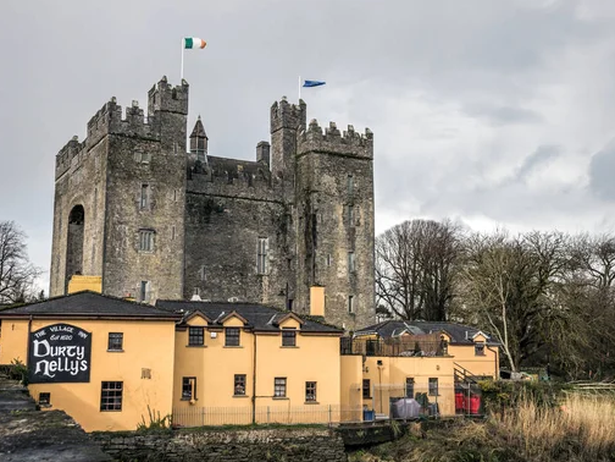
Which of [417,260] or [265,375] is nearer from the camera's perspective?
[265,375]

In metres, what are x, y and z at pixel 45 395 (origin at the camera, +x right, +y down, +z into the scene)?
(-8.92, 5.60, 24.65)

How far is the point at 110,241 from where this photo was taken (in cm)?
3897

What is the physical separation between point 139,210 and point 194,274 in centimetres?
525

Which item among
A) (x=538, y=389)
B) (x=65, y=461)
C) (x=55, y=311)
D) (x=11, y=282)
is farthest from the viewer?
(x=11, y=282)

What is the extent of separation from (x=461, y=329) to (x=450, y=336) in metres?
2.74

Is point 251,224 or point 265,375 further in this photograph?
point 251,224

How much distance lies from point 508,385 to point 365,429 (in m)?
9.45

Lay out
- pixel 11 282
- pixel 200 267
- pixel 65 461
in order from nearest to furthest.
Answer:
1. pixel 65 461
2. pixel 200 267
3. pixel 11 282

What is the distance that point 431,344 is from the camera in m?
35.6

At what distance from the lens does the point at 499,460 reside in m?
27.7

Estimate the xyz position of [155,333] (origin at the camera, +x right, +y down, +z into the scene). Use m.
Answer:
(-5.65, 3.79, 26.93)

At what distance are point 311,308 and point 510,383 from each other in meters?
10.6

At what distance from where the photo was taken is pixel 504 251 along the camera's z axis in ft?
148

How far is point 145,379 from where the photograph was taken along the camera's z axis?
26440 mm

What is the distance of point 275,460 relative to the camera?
2689cm

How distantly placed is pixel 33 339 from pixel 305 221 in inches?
926

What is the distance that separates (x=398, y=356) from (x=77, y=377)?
1510cm

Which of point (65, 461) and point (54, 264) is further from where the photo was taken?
point (54, 264)

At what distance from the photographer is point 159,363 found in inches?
1054

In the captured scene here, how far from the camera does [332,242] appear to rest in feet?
151

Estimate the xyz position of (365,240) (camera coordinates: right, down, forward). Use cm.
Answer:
(375, 59, 4697)

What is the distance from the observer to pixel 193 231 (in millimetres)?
43351
